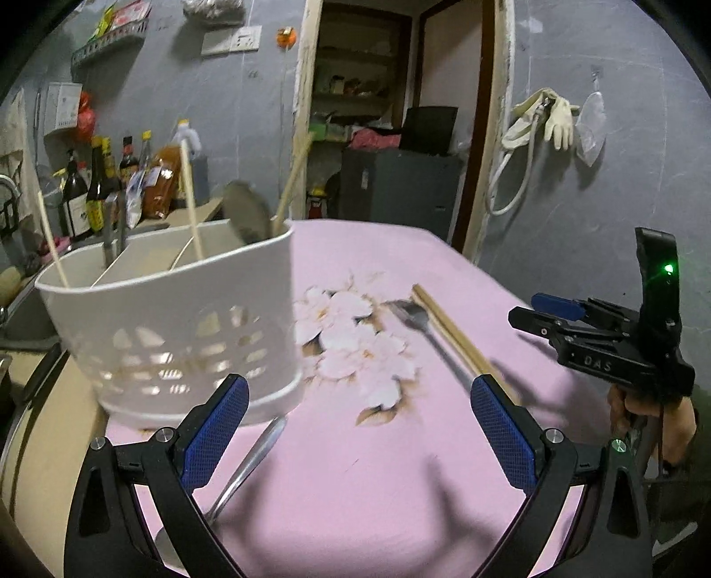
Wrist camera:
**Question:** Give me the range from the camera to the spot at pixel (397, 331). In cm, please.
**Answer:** About 27.6 cm from the camera.

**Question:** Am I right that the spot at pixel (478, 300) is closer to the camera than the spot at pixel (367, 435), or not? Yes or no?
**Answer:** No

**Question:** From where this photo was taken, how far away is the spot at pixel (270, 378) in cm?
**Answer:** Maybe 16.4 cm.

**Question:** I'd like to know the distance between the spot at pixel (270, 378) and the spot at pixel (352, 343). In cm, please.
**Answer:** About 10.0 cm apart.

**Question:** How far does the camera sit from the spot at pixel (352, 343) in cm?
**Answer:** About 25.0 cm from the camera.

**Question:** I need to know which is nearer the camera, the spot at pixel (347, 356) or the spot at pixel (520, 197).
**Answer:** That would be the spot at pixel (347, 356).

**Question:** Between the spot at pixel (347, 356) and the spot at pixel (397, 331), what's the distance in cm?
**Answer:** Roughly 6.7 cm in a straight line.

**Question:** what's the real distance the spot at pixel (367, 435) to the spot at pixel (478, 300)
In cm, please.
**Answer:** 23.9 cm or so.

